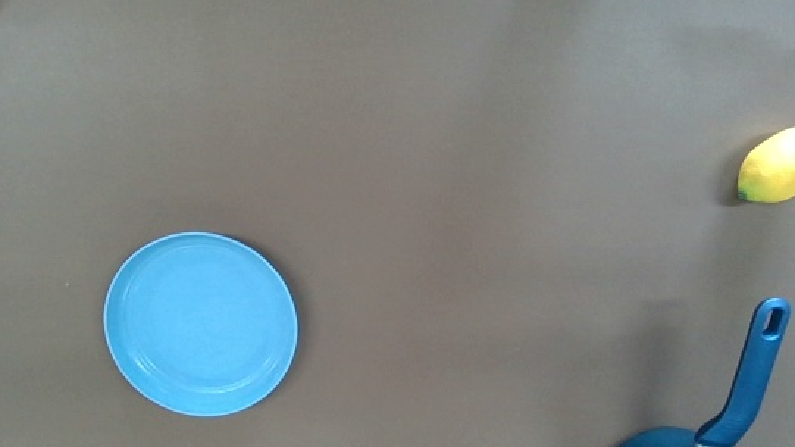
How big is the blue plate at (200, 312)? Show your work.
Actual size ≈ 19.7 cm
Opposite edges: (105, 324), (296, 324)
Size in pixels = 296 − 105 = 191 px
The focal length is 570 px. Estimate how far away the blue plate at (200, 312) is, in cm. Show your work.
Distance from the camera = focal length × actual size / size in pixels = 570 × 19.7 / 191 = 58.8 cm
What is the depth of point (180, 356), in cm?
60.7
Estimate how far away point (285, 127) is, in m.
0.56
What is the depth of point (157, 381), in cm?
60.7
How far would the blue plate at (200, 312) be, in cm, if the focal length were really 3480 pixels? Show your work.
Distance from the camera = focal length × actual size / size in pixels = 3480 × 19.7 / 191 = 358.9 cm
